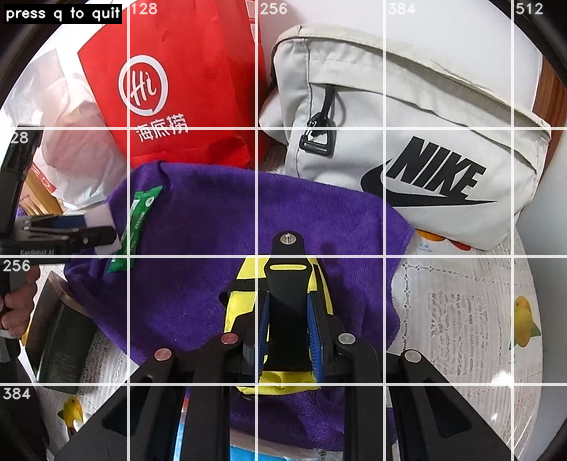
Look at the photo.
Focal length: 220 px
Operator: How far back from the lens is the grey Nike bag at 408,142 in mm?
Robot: roughly 142 millimeters
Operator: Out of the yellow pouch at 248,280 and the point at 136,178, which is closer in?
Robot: the yellow pouch at 248,280
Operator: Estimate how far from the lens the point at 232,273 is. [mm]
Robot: roughly 190 millimeters
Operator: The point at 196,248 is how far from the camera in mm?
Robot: roughly 211 millimeters
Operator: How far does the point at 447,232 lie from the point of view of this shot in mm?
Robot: roughly 182 millimeters
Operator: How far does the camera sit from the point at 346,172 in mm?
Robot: roughly 187 millimeters
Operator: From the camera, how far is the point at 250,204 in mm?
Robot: roughly 233 millimeters
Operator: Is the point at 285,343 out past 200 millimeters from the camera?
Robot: no
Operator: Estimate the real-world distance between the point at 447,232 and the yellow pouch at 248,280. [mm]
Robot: roughly 200 millimeters
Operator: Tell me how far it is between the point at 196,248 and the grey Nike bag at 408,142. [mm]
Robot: roughly 219 millimeters
